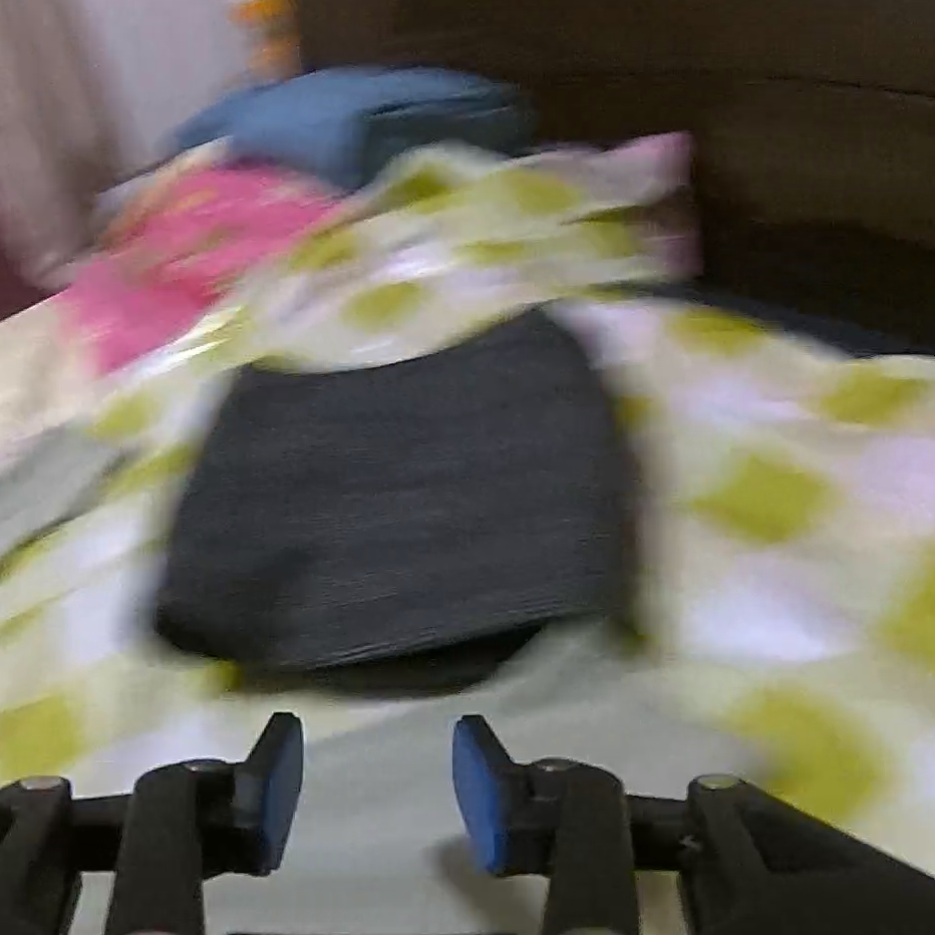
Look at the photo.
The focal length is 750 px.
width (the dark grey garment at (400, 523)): 20.4 centimeters
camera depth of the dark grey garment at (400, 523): 32.1 centimeters
